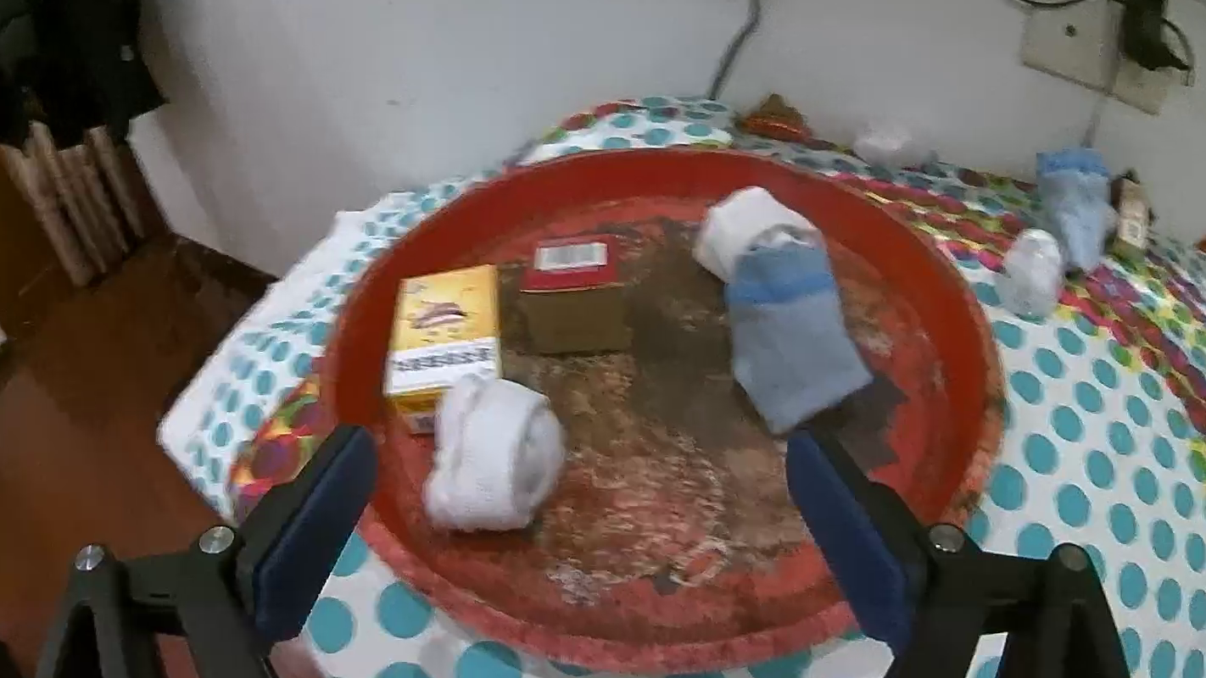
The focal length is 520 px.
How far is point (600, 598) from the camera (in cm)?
16.3
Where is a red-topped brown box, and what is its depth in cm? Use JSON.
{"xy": [573, 300], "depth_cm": 23.9}
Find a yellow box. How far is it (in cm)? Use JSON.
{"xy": [446, 338], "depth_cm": 23.6}
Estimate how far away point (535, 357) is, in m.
0.265
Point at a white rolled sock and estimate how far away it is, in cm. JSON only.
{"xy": [493, 457], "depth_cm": 16.8}
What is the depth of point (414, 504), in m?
0.200
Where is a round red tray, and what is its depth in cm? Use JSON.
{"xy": [957, 317], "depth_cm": 21.4}
